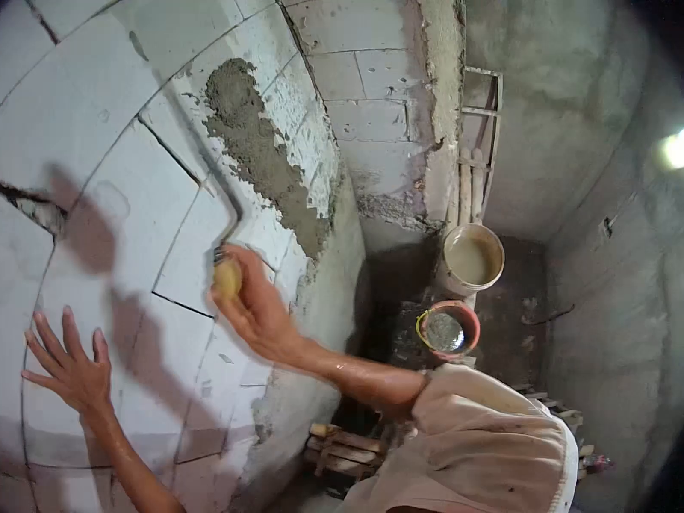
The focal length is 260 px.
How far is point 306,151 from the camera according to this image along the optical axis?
2.798ft

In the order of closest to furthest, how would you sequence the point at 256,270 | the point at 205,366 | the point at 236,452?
the point at 256,270 → the point at 205,366 → the point at 236,452

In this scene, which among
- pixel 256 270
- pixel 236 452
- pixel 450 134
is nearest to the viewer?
pixel 256 270

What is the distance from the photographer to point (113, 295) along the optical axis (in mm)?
284

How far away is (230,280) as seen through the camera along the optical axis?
24.3cm

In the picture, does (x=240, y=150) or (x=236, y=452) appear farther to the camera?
(x=236, y=452)

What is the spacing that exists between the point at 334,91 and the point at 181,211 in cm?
71.5

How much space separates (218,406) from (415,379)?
545mm

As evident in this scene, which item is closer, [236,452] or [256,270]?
[256,270]

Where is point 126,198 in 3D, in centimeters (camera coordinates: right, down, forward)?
(-32.1, -9.2, 29.0)

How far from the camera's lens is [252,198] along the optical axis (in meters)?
0.612

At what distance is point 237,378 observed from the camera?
652mm

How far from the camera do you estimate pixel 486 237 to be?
1158 mm

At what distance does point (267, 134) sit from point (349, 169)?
0.672 m

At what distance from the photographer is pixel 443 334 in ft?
4.104

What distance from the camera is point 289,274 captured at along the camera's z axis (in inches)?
34.33

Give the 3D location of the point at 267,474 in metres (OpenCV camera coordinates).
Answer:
(-0.311, 1.004, 0.863)

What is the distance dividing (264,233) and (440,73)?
725 mm

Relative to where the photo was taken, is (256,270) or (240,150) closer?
(256,270)

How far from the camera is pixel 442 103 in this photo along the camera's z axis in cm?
72.8

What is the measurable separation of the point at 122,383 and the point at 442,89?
110.4 cm

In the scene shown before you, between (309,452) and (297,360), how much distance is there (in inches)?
62.34

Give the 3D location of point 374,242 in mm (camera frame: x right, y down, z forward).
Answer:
(227, -95, 1816)
